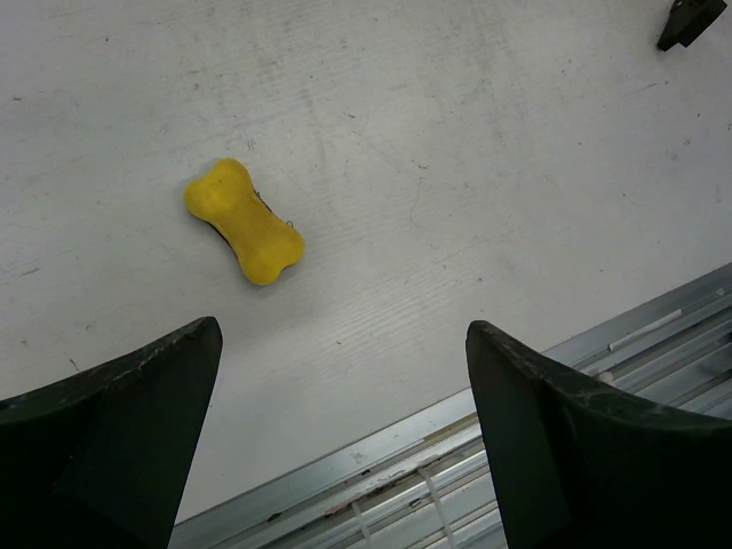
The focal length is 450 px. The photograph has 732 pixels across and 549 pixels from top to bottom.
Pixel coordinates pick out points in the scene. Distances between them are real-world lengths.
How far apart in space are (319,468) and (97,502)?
232mm

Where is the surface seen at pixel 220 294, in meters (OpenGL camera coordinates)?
(-0.084, -0.010, -0.275)

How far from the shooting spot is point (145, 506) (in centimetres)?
10.0

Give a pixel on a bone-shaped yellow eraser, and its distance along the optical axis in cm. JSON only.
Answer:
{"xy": [244, 221], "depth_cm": 25.7}

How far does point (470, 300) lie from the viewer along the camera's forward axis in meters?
0.31

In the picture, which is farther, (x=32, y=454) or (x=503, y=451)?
(x=503, y=451)

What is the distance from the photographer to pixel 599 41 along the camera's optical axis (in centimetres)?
32.2

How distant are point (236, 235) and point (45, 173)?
111 millimetres

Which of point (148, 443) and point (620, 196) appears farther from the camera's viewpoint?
point (620, 196)

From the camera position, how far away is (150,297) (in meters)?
0.27

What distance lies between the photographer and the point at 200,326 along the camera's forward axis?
13.6 centimetres

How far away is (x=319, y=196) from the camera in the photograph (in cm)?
28.4

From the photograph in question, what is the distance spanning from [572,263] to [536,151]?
0.09 meters

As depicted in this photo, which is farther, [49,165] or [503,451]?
[49,165]

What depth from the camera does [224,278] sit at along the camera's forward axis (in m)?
0.28

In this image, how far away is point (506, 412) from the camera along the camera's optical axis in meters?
0.11

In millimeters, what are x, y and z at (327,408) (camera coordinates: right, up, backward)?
(-19, -85, -295)

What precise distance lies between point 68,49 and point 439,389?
1.002 feet
